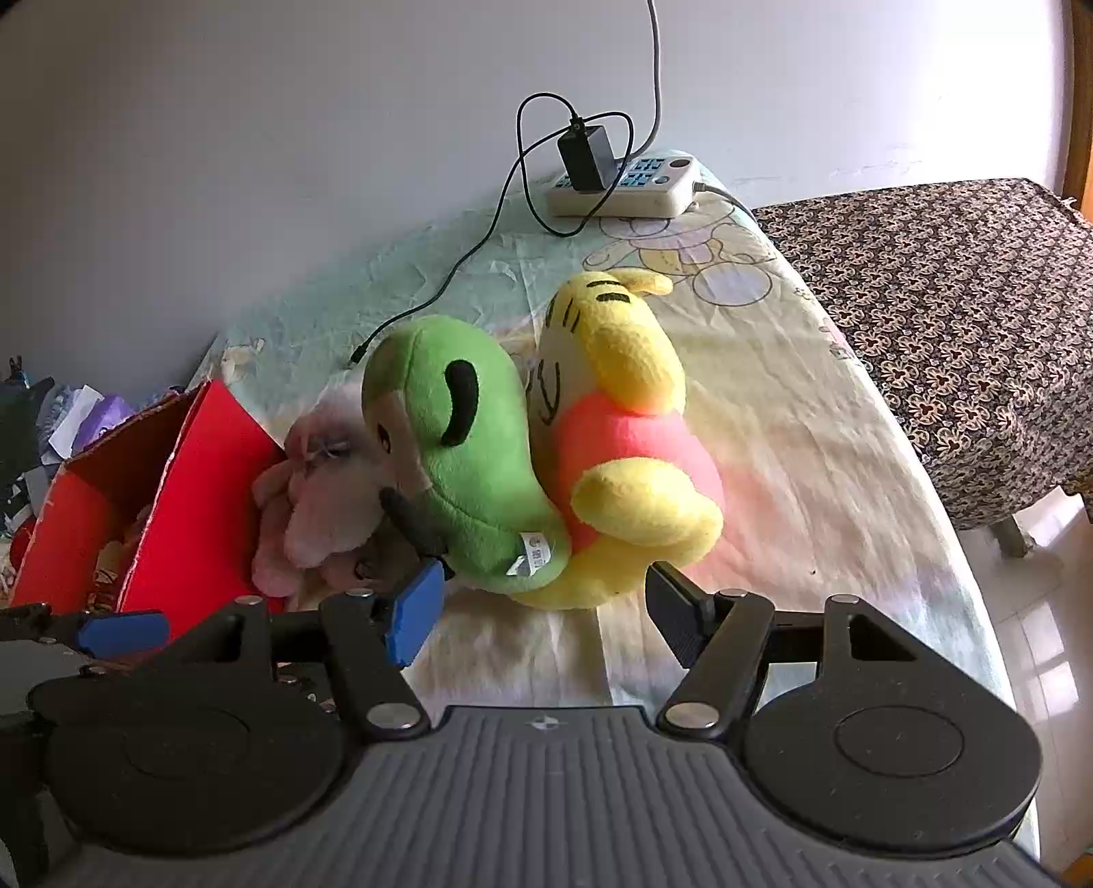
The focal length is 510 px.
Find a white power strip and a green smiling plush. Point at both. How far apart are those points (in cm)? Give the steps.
White power strip: at (658, 183), depth ≈ 46.2 cm
Green smiling plush: at (461, 458), depth ≈ 20.2 cm
Difference across the image ≈ 30.6 cm
Depth difference = 46.2 − 20.2 = 26.0 cm
Straight-line distance = √(difference across the image² + depth difference²) = √(30.6² + 26.0²) = 40.2 cm
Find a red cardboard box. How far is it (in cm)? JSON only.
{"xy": [191, 454], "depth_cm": 27.2}
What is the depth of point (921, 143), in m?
0.553
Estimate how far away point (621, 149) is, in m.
0.572
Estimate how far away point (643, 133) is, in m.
0.574
